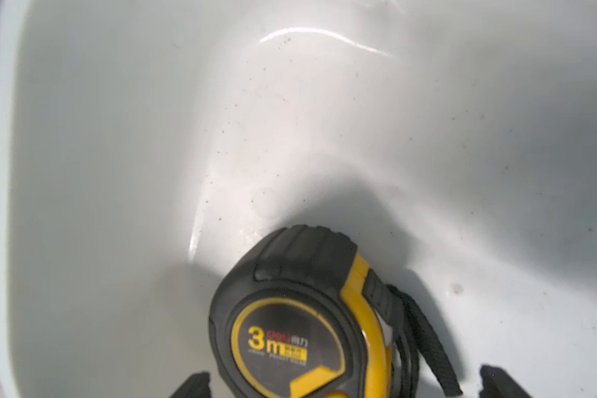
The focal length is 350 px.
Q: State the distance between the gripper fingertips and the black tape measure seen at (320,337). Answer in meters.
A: It's 0.014 m.
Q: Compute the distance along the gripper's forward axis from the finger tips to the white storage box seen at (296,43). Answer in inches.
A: 2.5 in.
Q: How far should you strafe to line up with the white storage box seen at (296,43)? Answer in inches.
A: For the white storage box seen at (296,43): 0.5 in to the left.
